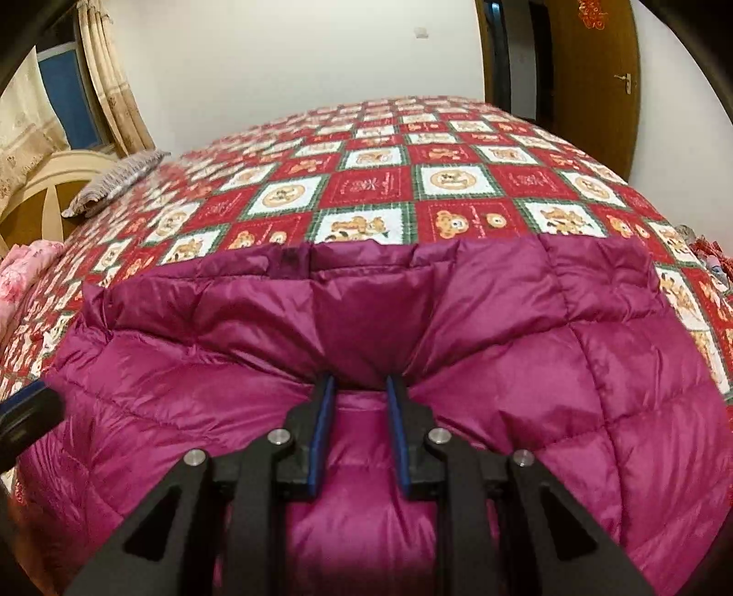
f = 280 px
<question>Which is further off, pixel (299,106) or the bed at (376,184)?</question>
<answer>Pixel (299,106)</answer>
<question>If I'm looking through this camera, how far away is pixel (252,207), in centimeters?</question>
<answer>Around 29.2 cm</answer>
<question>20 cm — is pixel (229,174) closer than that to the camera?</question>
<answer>No</answer>
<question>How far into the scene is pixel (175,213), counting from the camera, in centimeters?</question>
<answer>Around 36.1 cm</answer>
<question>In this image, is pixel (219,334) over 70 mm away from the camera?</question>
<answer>Yes</answer>
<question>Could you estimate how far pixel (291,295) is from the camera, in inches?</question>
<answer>Around 4.9 in</answer>
